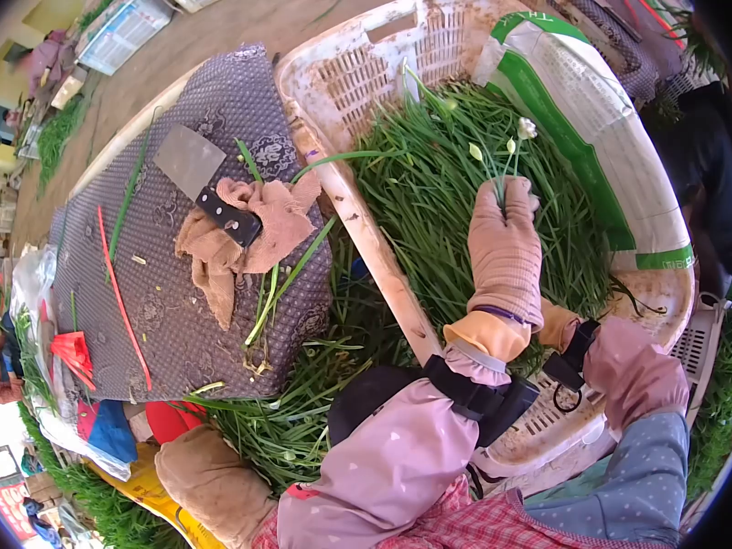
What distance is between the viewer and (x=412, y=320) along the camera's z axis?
0.281 metres

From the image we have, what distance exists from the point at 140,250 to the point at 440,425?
42.6cm

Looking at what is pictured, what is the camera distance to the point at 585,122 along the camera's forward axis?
1.019 ft

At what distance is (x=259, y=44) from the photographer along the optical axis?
319 mm

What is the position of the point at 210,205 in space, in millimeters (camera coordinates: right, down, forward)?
(-160, -72, 254)

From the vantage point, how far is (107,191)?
330 millimetres

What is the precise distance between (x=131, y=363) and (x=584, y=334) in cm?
66.3

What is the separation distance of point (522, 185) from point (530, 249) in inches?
2.83

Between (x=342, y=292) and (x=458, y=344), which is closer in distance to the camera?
(x=458, y=344)

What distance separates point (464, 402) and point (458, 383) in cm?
1.6

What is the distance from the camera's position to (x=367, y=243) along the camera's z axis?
0.288m

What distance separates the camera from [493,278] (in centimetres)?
20.3

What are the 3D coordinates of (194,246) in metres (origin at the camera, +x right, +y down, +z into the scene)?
(-0.174, -0.028, 0.248)

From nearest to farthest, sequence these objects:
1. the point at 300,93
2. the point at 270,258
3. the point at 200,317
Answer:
1. the point at 270,258
2. the point at 200,317
3. the point at 300,93

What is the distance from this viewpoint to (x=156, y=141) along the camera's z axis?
1.030 ft

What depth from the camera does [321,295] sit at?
0.308 meters

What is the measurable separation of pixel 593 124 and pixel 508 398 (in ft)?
1.439

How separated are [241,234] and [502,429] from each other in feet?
0.967

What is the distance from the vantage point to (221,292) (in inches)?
10.98

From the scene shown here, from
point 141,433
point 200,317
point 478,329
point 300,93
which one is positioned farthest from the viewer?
point 141,433

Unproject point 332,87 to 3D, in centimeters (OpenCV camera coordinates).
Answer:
(-5.3, -32.5, 41.1)

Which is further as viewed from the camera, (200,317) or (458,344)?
(200,317)

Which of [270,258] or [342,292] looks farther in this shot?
[342,292]
